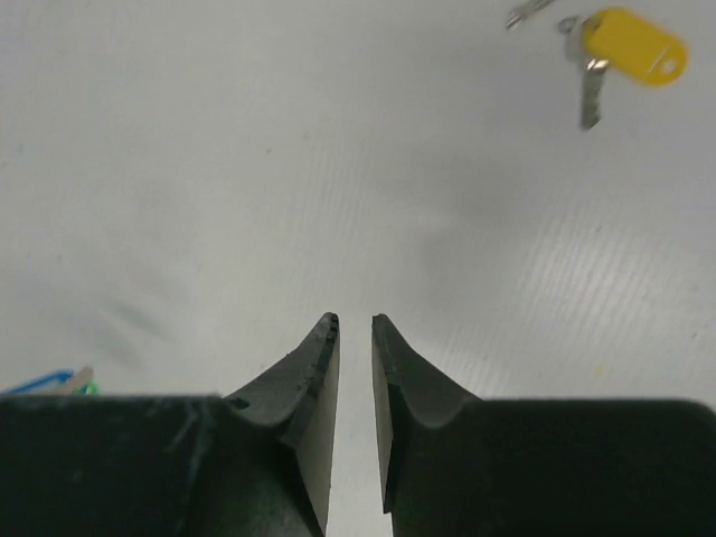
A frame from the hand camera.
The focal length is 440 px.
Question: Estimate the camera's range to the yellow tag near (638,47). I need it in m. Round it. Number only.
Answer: 0.20

